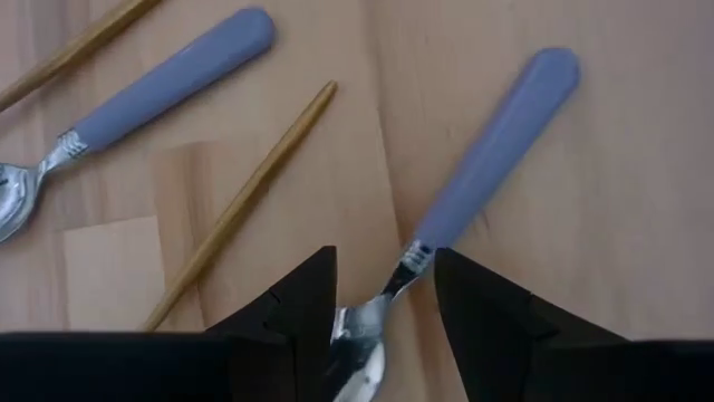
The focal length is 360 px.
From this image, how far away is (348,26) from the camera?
142mm

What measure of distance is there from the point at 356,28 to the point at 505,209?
9.0cm

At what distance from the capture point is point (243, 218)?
0.140 meters

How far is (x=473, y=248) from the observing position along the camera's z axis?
132 millimetres

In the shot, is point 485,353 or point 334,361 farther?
point 334,361

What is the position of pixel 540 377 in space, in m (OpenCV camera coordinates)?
(0.029, 0.028, 0.057)

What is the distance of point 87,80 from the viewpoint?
0.492ft

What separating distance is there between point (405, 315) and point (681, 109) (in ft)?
0.410

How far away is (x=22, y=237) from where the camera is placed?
148 mm

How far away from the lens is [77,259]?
145 mm

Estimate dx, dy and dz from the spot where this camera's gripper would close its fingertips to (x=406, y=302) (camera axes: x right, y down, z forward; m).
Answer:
(0.007, 0.017, 0.023)

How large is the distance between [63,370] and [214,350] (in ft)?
0.049

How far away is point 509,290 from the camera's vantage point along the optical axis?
0.249ft

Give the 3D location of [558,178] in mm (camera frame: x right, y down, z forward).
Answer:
(73, -10, 132)

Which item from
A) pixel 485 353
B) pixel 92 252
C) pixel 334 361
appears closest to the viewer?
pixel 485 353

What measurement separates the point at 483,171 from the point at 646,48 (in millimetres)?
77

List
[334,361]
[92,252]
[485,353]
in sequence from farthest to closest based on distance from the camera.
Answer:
[92,252] → [334,361] → [485,353]

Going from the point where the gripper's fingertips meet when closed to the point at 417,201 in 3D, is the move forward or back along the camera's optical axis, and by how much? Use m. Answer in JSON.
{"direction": "forward", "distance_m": 0.026}

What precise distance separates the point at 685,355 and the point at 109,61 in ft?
0.634

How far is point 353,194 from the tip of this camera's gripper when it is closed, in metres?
0.038

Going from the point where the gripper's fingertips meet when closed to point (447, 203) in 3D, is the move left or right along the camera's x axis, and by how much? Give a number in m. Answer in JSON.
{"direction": "right", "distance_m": 0.022}

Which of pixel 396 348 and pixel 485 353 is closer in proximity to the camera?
pixel 485 353

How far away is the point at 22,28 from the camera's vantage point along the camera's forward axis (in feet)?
0.506

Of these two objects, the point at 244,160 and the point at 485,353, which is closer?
the point at 485,353

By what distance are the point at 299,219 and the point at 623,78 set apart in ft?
0.431

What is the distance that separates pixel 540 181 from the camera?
0.434 ft

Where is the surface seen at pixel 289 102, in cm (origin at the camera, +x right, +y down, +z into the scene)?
(-2.8, -4.0, 14.2)
